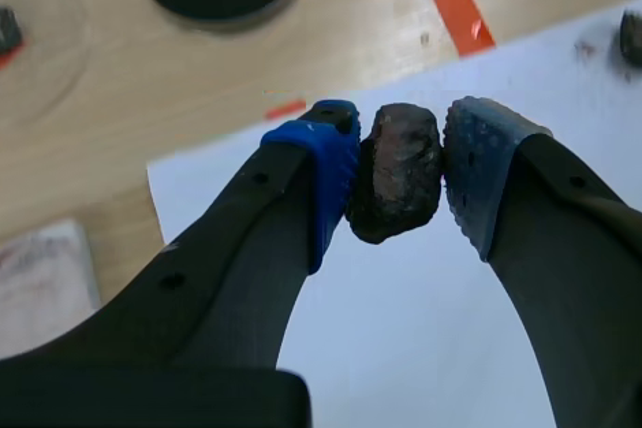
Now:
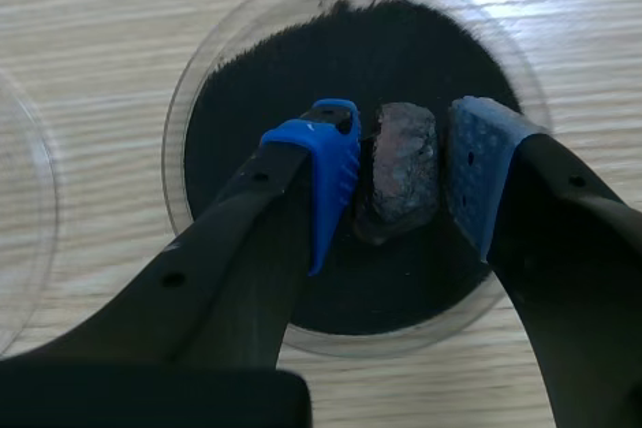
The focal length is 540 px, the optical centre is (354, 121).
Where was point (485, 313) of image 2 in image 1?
[297, 2]
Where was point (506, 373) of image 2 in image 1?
[312, 23]
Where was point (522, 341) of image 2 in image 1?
[317, 9]
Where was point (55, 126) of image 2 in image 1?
out of view
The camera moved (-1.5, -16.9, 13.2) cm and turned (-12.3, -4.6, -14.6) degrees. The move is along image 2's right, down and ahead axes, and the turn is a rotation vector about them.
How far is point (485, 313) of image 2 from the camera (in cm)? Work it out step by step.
Same point in image 1: (297, 2)
Lens distortion: small
Corrected for the turn = (297, 2) rotated by (12.3, 4.6, 14.6) degrees = (387, -132)
Disparity in y = -132 - 313 = -445 px
Pixels from centre = -132 - 121 = -253 px
Depth = (focal length * move down - pixels from centre * move ahead) / disparity = (540 * (-16.9) - (-253) * 13.2) / (-445) = (-9126 - (-3339.6)) / (-445) = -5786.4 / (-445) = 13.0 cm
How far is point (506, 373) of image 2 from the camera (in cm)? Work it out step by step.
Same point in image 1: (312, 23)
Lens distortion: small
Corrected for the turn = (312, 23) rotated by (12.3, 4.6, 14.6) degrees = (397, -105)
Disparity in y = -105 - 373 = -478 px
Pixels from centre = -105 - 121 = -226 px
Depth = (focal length * move down - pixels from centre * move ahead) / disparity = (540 * (-16.9) - (-226) * 13.2) / (-478) = (-9126 - (-2983.2)) / (-478) = -6142.8 / (-478) = 12.9 cm
